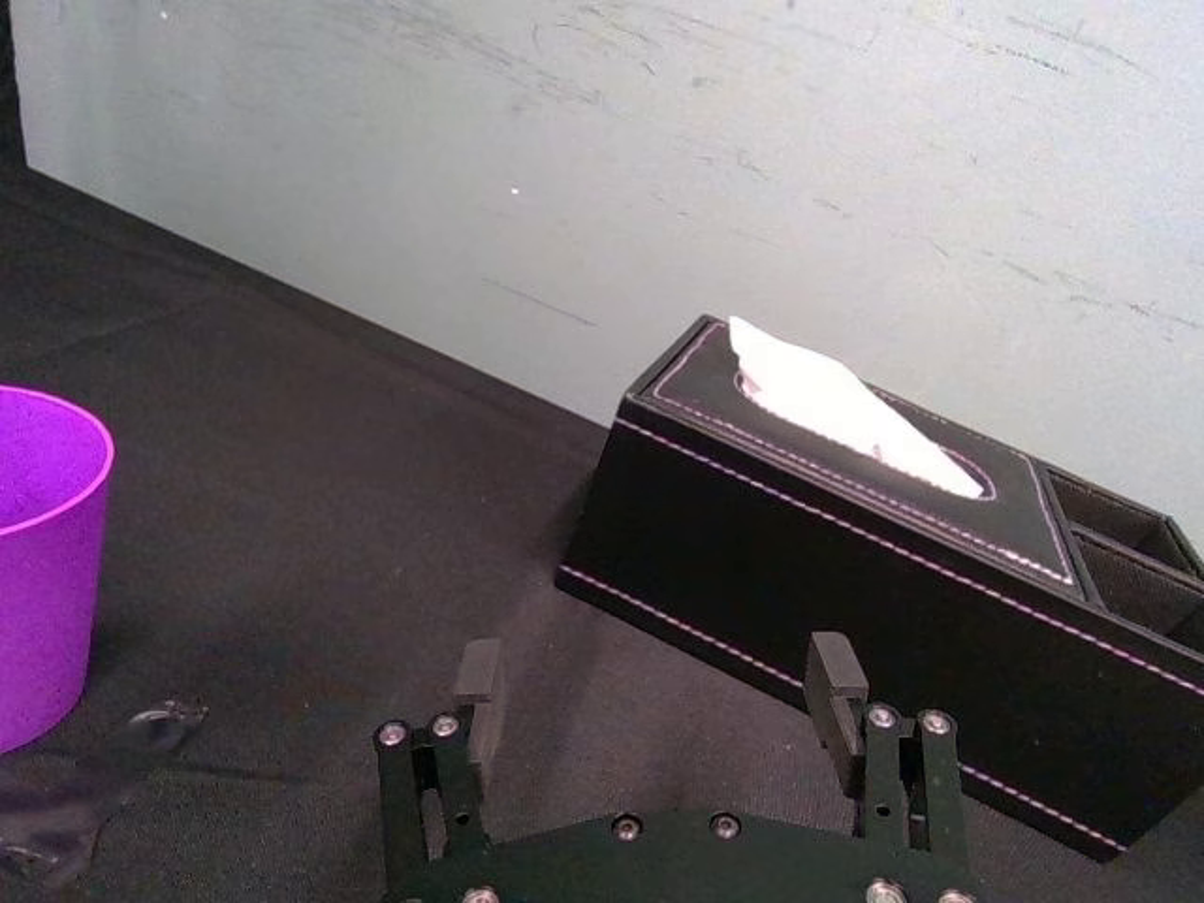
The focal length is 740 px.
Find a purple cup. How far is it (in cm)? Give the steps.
Position in the image: (57, 450)
Endpoints: (57, 399), (57, 721)
Apparent size = 721 − 399 = 322 px
Actual size ≈ 8.8 cm
Distance from the camera = focal length × actual size ÷ apparent size = 740 × 8.8 ÷ 322 = 20.2 cm
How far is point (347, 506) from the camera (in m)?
0.318
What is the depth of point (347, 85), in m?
0.691
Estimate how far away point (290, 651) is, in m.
0.248
